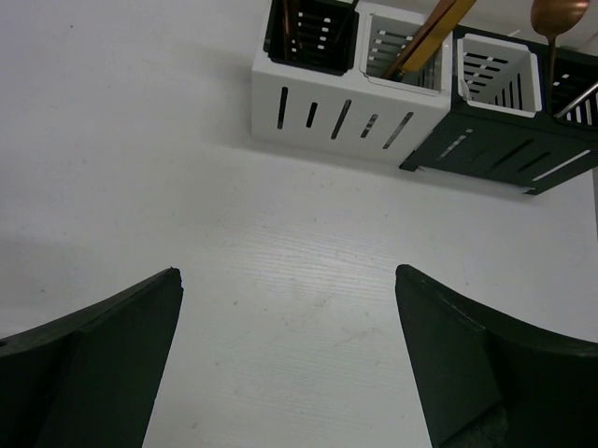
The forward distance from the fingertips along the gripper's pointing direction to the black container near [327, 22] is 31.9 cm.
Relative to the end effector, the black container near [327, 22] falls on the right.
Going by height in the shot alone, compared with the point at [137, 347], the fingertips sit higher.
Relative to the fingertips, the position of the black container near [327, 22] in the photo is higher.
